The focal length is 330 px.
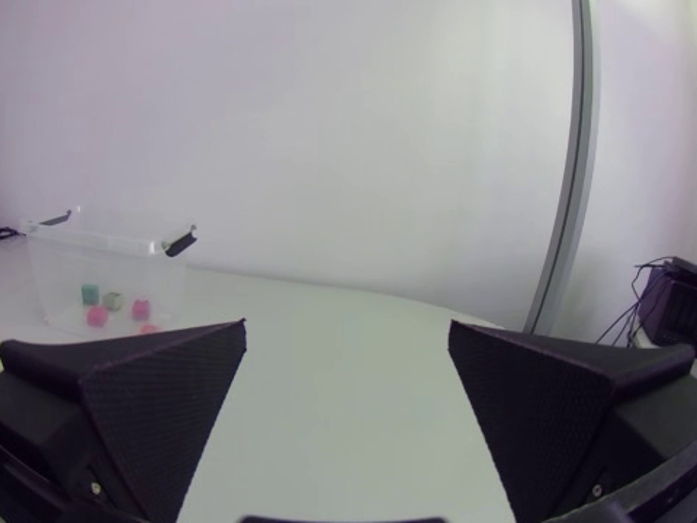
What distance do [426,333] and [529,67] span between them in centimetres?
77.8

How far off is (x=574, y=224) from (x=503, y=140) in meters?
0.318

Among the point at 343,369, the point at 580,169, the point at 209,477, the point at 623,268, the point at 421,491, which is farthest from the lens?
the point at 623,268

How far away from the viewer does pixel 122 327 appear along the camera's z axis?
42.5cm

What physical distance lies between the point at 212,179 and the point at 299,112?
0.860 feet

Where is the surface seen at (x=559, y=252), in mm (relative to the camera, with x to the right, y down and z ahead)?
(464, -15, 621)

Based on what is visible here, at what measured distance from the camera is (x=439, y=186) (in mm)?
792

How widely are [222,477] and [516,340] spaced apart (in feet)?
1.028

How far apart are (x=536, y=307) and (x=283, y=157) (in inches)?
27.09

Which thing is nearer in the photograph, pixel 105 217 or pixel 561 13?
pixel 105 217

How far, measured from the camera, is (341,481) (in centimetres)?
28.1

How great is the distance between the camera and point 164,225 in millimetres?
504

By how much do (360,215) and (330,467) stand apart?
596mm

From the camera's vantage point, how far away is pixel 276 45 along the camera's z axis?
0.651m

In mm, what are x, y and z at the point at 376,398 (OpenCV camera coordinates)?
(38, 188, 425)

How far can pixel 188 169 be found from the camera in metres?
0.717

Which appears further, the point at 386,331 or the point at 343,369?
the point at 386,331

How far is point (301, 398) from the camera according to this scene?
40.2 cm

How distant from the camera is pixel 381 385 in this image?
1.491 feet

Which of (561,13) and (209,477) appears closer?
(209,477)

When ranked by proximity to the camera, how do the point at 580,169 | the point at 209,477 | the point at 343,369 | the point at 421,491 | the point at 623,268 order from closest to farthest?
the point at 209,477 → the point at 421,491 → the point at 343,369 → the point at 580,169 → the point at 623,268

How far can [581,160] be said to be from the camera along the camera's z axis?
551mm

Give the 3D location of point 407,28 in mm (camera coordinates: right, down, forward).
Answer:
(146, -577, 663)
